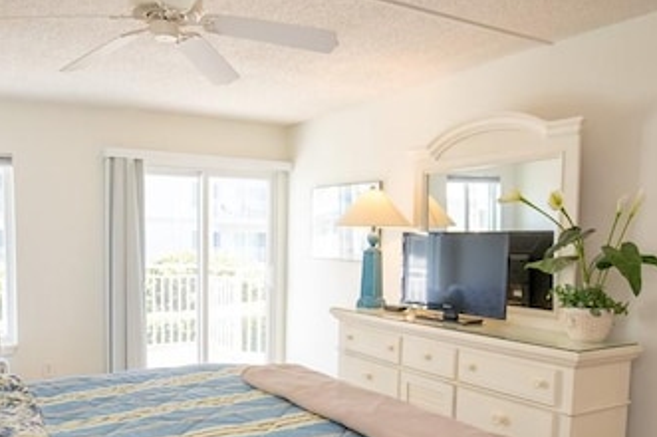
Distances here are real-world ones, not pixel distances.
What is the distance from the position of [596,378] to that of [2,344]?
12.5ft

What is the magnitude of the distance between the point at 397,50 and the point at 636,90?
3.77 feet

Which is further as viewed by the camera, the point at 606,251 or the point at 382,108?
the point at 382,108

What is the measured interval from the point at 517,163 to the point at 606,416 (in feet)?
4.46

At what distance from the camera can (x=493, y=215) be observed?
3507 mm

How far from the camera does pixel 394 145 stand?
438cm

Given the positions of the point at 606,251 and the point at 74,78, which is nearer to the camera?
the point at 606,251

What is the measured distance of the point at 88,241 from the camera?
438 centimetres

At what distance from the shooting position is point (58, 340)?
165 inches

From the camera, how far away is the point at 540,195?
330cm

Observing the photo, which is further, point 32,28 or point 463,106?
point 463,106

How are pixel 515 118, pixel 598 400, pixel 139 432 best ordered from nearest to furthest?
1. pixel 139 432
2. pixel 598 400
3. pixel 515 118

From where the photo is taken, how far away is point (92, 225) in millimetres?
4401

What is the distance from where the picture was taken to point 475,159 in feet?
11.9

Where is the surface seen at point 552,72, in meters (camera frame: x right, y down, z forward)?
(1.15, -0.75, 3.45)

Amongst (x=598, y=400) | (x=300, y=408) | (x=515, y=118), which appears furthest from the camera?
(x=515, y=118)

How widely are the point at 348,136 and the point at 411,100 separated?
2.27 ft

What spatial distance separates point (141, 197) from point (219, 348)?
5.04ft

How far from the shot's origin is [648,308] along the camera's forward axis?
2.99 meters

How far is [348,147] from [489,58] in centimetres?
139

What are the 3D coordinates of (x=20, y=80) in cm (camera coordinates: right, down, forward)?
(-201, -90, 363)

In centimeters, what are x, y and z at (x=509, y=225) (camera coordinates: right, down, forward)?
(96, 6, 340)

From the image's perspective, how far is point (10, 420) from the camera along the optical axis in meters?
1.64
